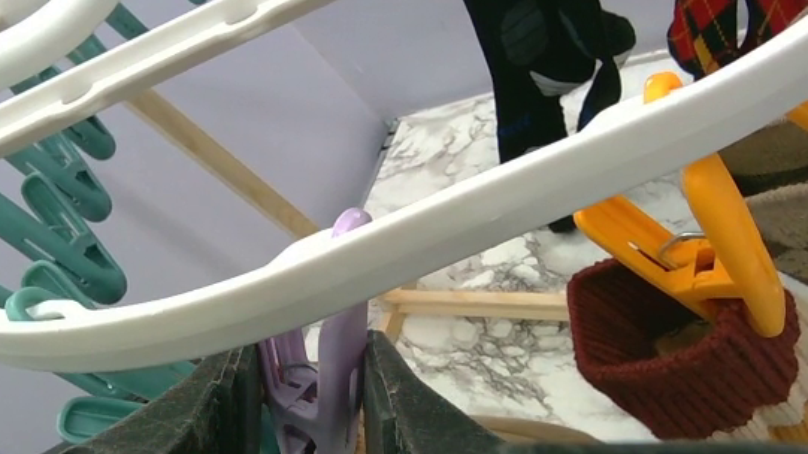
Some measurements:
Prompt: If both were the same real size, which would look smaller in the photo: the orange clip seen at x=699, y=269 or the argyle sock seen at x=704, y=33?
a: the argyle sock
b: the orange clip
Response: a

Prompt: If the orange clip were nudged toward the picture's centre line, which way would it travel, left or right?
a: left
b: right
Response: a

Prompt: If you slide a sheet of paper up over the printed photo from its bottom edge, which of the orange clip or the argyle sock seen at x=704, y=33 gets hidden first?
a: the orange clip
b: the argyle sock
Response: a

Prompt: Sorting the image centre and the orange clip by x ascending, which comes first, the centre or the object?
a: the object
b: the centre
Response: b

